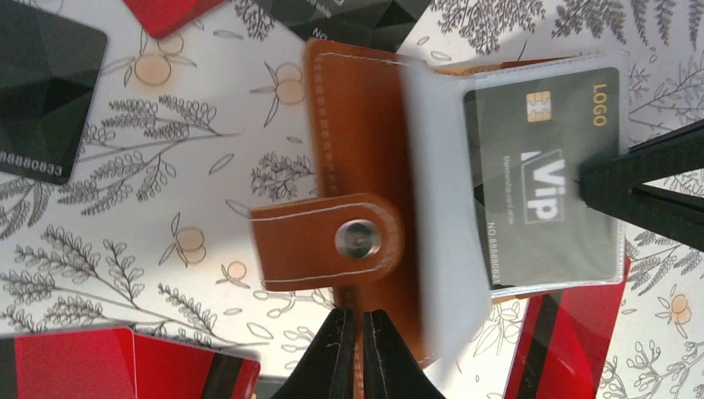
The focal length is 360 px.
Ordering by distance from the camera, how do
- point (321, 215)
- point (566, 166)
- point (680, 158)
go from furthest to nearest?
point (566, 166)
point (680, 158)
point (321, 215)

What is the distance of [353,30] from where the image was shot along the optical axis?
13.7cm

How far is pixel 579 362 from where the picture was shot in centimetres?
17.7

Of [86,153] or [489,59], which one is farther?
[489,59]

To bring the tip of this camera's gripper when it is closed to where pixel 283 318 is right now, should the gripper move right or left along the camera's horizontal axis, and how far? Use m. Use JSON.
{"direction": "left", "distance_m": 0.029}

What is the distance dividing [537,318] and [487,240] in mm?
53

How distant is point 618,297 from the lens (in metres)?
0.179

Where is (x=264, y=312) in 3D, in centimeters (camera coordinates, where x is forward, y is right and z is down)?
(13.9, -3.5, 4.4)

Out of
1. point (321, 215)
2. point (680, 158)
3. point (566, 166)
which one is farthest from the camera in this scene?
point (566, 166)

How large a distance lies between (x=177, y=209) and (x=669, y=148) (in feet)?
0.552

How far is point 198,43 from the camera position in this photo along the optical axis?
0.411 ft

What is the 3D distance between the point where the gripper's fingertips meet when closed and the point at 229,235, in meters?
0.065

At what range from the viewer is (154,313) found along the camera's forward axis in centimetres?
13.0

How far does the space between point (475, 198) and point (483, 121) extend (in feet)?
0.102

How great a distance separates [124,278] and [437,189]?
4.64 inches

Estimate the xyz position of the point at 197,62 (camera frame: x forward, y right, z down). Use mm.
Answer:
(126, -55, -48)

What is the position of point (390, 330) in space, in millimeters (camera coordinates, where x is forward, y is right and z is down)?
(77, 8, 28)

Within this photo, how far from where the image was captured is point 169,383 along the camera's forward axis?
0.436ft

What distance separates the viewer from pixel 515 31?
0.153m

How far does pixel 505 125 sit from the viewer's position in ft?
0.471

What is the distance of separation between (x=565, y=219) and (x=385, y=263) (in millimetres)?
95

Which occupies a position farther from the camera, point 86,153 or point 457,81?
point 457,81

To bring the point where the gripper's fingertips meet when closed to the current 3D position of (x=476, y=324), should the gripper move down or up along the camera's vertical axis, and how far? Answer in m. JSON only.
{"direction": "down", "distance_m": 0.021}

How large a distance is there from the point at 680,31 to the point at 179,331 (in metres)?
0.261

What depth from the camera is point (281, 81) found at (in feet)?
0.436

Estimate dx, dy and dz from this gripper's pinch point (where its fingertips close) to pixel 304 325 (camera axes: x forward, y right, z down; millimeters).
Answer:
(48, -22, 16)

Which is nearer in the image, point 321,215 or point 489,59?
point 321,215
